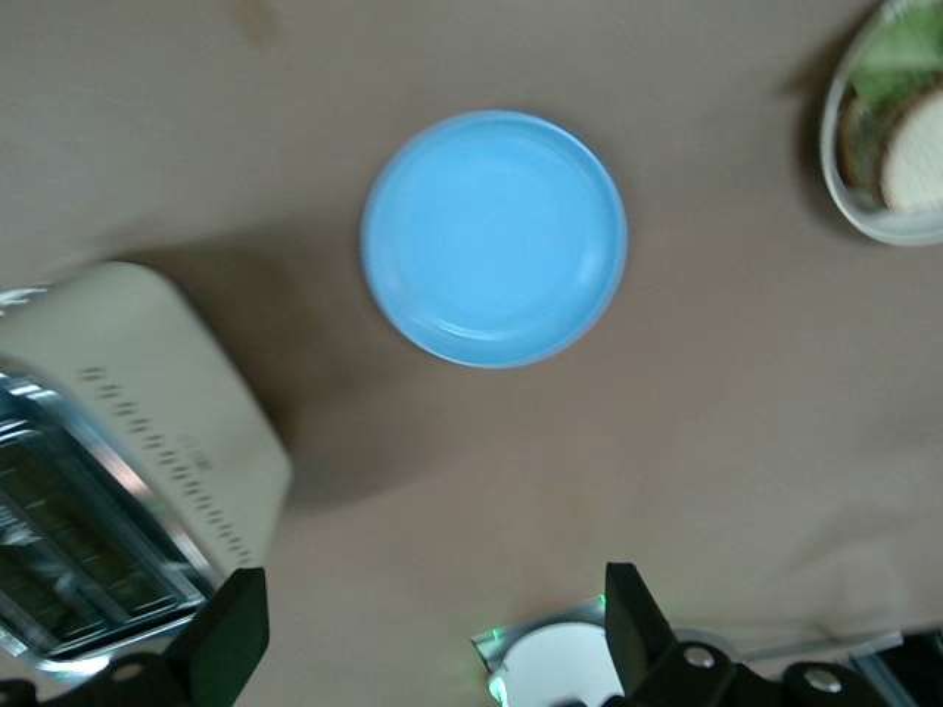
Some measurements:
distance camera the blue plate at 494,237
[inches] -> 17.7
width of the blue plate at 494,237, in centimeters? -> 20.5
